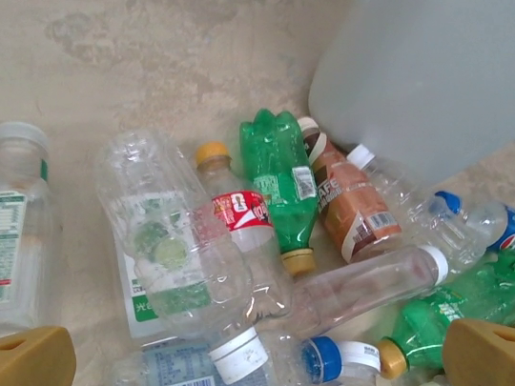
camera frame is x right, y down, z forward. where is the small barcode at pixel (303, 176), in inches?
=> (1.9, -1.0, 13.6)
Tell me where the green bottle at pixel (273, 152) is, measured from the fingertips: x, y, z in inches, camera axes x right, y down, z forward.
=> (0.8, -3.2, 10.2)
